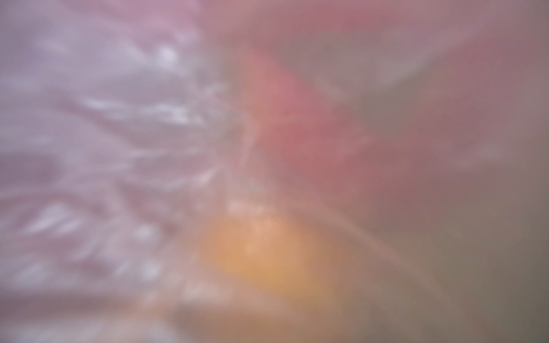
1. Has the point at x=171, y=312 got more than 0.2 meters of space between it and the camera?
No
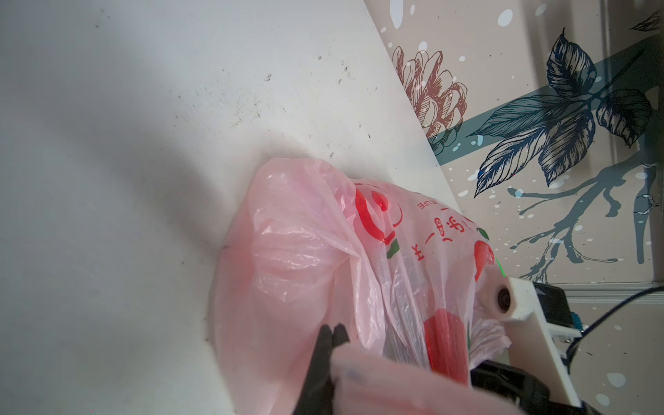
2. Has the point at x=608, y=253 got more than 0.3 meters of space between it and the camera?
Yes
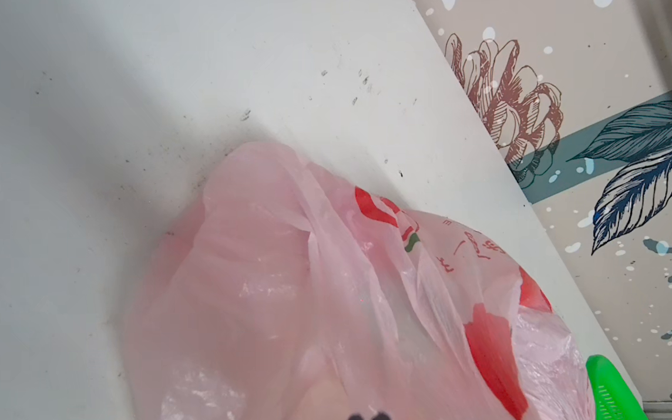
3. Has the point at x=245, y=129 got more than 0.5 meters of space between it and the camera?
No
